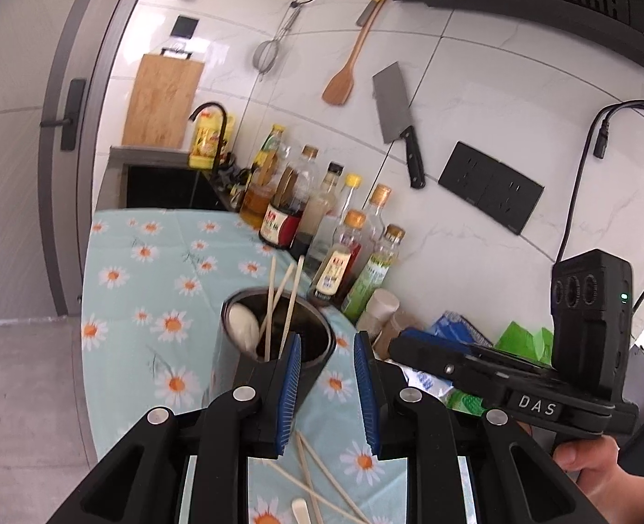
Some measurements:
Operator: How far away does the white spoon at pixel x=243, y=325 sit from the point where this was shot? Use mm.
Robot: approximately 241 mm
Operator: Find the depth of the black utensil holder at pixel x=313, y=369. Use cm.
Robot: approximately 22.3 cm
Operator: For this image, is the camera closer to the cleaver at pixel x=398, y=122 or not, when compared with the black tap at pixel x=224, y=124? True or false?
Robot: true
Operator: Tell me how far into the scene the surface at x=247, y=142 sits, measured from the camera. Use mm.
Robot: approximately 1018 mm
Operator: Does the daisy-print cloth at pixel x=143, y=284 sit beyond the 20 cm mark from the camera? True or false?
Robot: true
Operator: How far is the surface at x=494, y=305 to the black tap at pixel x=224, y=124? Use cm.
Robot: approximately 98.4 cm
